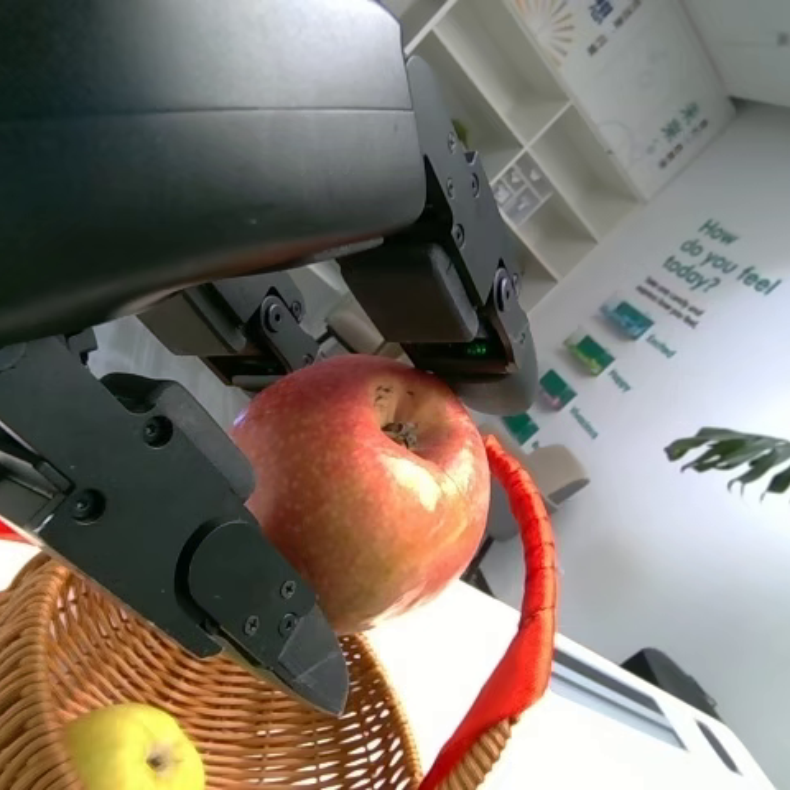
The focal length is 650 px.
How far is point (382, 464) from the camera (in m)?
0.135
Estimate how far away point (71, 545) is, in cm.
8.3
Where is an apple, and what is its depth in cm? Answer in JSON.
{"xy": [364, 451], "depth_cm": 13.6}
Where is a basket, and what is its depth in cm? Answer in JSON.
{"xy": [74, 667], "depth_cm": 24.7}
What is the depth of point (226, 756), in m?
0.299
